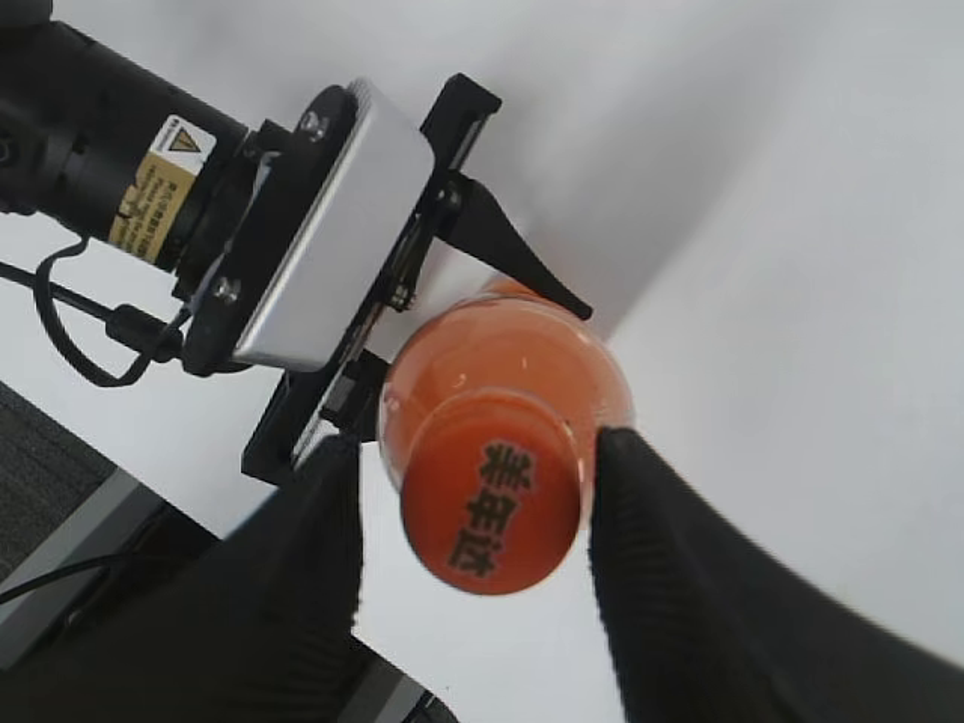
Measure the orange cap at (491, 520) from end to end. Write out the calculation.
Physical span ≈ 3.1 cm
Opposite edges: (491, 390), (491, 594)
Apparent span = 594 - 390 = 204 px
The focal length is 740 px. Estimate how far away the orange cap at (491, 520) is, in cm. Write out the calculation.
Depth = focal length · physical span / apparent span = 740 · 3.1 / 204 = 11.2 cm
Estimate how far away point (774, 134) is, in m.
0.327
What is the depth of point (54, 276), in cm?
36.5
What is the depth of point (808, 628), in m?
0.068
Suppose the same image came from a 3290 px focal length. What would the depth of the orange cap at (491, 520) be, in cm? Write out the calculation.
Depth = focal length · physical span / apparent span = 3290 · 3.1 / 204 = 50.0 cm
